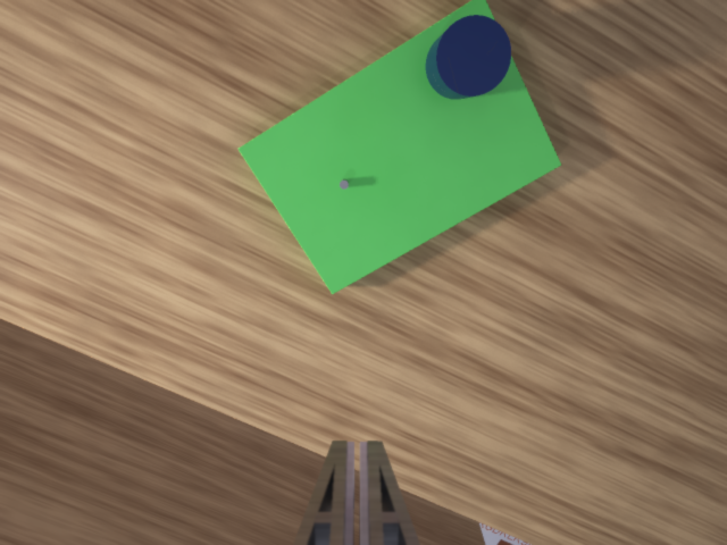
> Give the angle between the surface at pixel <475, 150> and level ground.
about 0°
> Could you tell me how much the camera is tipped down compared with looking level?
about 73°
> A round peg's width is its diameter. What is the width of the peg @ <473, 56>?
about 3.7 cm
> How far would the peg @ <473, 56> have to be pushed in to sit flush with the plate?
about 4.1 cm
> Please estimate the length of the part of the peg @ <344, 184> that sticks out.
about 0.8 cm
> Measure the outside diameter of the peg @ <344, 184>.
about 0.5 cm
